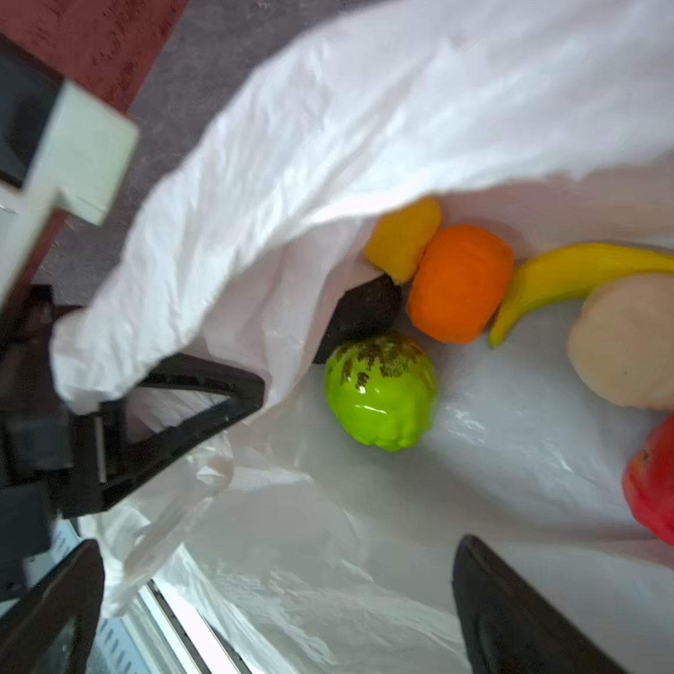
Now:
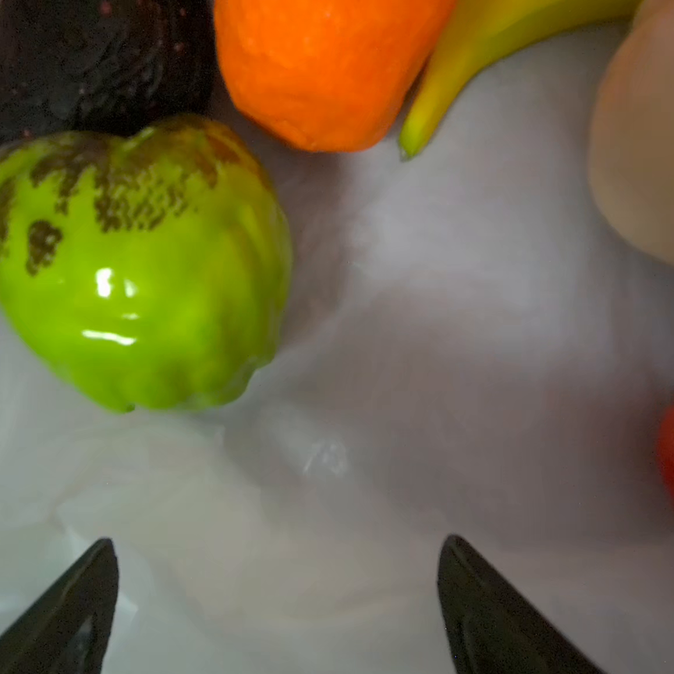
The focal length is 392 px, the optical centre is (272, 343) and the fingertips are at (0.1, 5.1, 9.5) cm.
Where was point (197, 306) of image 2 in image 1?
[410, 403]
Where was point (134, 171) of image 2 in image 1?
[391, 359]
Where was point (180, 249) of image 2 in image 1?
[405, 384]
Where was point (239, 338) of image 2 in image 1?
[421, 416]
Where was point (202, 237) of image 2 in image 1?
[412, 380]
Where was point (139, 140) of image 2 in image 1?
[389, 347]
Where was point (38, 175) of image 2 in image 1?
[360, 358]
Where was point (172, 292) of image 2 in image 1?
[402, 397]
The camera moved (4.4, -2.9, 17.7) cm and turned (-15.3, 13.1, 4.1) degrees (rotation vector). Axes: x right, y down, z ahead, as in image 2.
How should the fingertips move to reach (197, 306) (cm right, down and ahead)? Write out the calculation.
Same point in image 1: (410, 403)
Lens distortion: small
Corrected for the turn = (410, 403) rotated by (15.3, -13.1, -4.1) degrees = (315, 291)
Disparity in x = 315 - 197 = 118 px
Pixels from centre = 315 - 272 = 43 px
Depth = (focal length · move right - pixels from centre · move ahead) / disparity = (392 · 4.4 - 43 · 17.7) / 118 = (1724.8 - 761.1) / 118 = 963.7 / 118 = 8.2 cm
Right of the camera = (x - centre x) · depth / focal length = (197 - 272) · 8.2 / 392 = -1.6 cm
Down from the camera = (y - centre y) · depth / focal length = (306 - 343) · 8.2 / 392 = -0.8 cm
Offset = (right, down, depth) - fingertips = (-1.6, -0.8, 8.2) - (0.1, 5.1, 9.5) = (-1.7, -5.9, -1.3) cm
Between the fingers? no
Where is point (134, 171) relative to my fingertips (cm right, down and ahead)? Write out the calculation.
Same point in image 1: (391, 359)
Lens distortion: small
Corrected for the turn = (391, 359) rotated by (15.3, -13.1, -4.1) degrees = (296, 249)
Disparity in x = 296 - 134 = 162 px
Pixels from centre = 296 - 272 = 24 px
Depth = (focal length · move right - pixels from centre · move ahead) / disparity = (392 · 4.4 - 24 · 17.7) / 162 = (1724.8 - 424.8) / 162 = 1300 / 162 = 8.0 cm
Right of the camera ≈ -2.8 cm
Down from the camera ≈ -3.3 cm
Offset = (right, down, depth) - fingertips = (-2.8, -3.3, 8.0) - (0.1, 5.1, 9.5) = (-2.9, -8.4, -1.5) cm
Between the fingers? no
